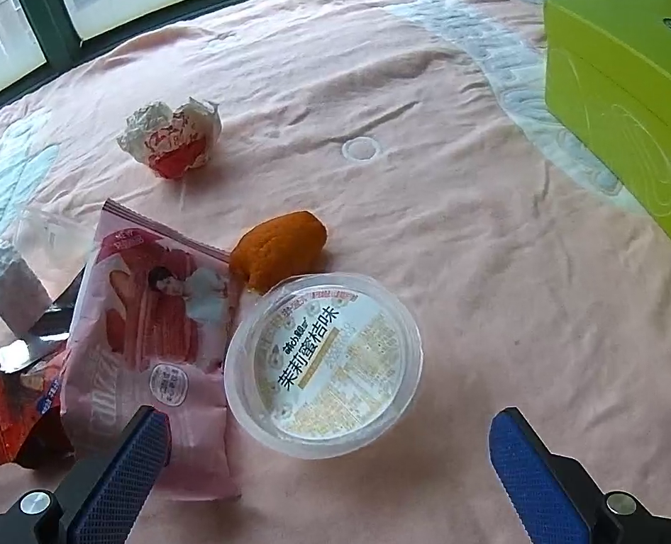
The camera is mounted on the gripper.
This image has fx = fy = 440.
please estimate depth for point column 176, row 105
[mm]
344 millimeters
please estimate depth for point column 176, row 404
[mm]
154 millimeters
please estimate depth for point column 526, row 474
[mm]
86 millimeters
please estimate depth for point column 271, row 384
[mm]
155 millimeters
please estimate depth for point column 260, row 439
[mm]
133 millimeters
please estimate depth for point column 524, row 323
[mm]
180 millimeters
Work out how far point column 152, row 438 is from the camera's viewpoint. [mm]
99 millimeters
